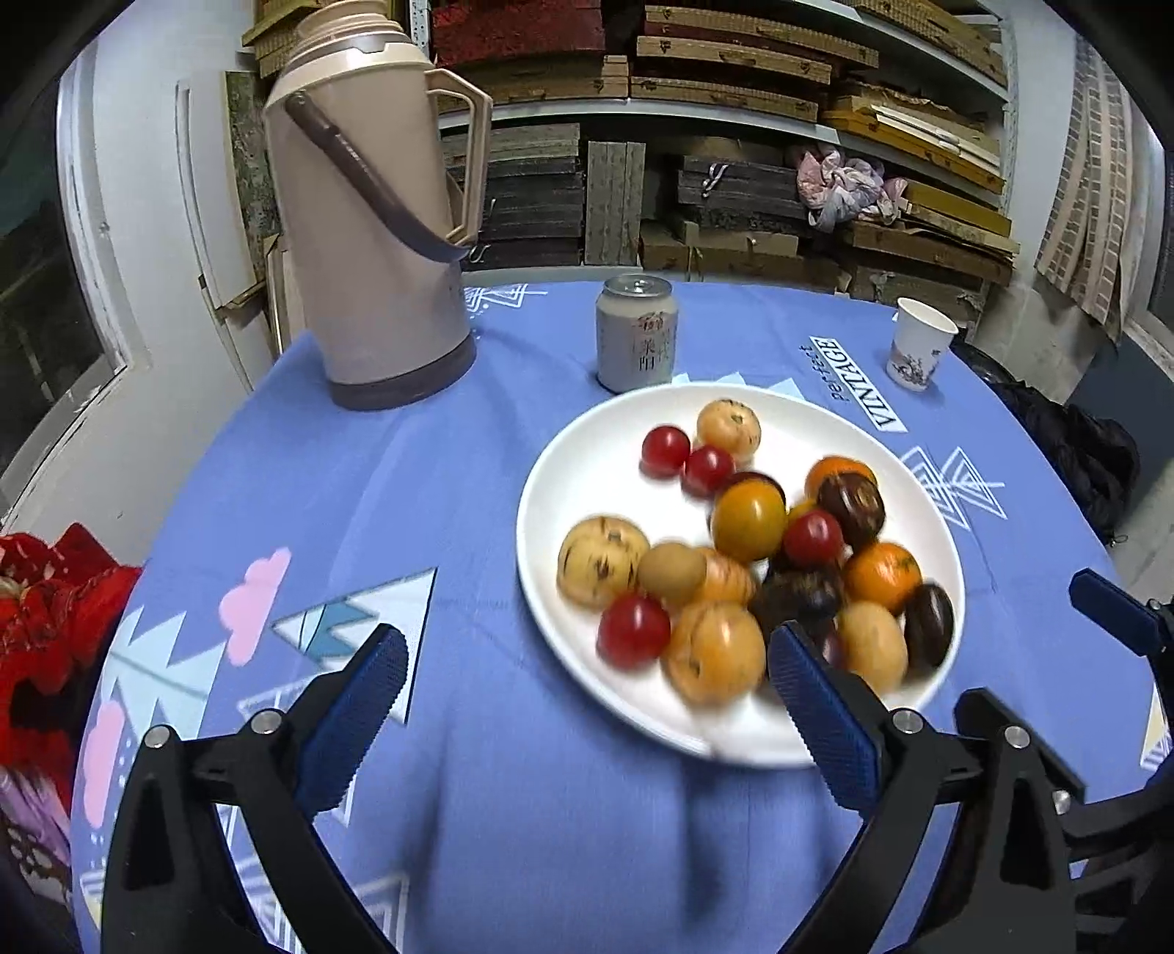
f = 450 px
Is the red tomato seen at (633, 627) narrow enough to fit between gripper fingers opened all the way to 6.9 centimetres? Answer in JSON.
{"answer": true}

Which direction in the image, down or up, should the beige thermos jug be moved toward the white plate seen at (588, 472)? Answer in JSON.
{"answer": "down"}

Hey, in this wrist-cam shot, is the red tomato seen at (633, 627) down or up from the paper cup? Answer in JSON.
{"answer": "down"}

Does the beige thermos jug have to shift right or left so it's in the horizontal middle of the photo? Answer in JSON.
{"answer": "right"}

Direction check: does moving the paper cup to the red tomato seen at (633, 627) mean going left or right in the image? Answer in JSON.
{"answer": "left"}

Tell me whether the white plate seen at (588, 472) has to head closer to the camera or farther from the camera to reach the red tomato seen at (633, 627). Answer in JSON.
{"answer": "closer"}

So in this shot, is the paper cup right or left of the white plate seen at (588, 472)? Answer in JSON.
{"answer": "right"}

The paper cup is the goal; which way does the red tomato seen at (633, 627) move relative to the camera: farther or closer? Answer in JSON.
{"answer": "farther"}

